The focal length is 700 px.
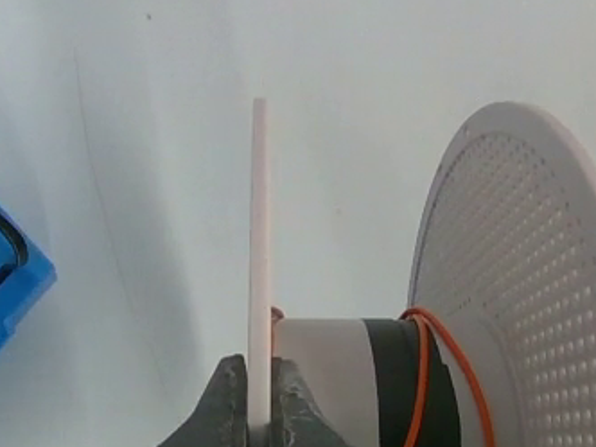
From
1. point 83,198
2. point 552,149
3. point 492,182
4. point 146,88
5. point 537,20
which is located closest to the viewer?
point 552,149

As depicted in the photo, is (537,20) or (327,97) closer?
(327,97)

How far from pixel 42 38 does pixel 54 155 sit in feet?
0.289

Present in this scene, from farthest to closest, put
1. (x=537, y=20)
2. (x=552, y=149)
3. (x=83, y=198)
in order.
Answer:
(x=537, y=20), (x=83, y=198), (x=552, y=149)

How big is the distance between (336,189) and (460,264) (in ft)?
1.002

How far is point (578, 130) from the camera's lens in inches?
22.55

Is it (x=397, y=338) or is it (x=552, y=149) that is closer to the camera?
(x=552, y=149)

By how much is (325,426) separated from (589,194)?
0.073 meters

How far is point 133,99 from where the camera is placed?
1.597 ft

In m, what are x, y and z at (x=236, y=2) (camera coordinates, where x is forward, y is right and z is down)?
(0.533, -0.047, -0.164)

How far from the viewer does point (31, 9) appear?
1.612 ft

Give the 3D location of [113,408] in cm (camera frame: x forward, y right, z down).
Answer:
(41.4, -11.3, 11.3)

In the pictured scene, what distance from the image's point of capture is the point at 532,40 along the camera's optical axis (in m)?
0.592

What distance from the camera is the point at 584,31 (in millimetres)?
611

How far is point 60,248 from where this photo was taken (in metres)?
0.440

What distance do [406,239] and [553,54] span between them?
219 millimetres

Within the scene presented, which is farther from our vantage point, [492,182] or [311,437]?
[492,182]

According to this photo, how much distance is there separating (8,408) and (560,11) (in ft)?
1.740

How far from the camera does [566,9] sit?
61.3cm

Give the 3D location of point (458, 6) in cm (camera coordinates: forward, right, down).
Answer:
(58.6, 12.8, -17.4)

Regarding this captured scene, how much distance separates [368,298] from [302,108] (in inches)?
5.79

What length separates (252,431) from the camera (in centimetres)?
10.1

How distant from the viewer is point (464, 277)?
194 mm
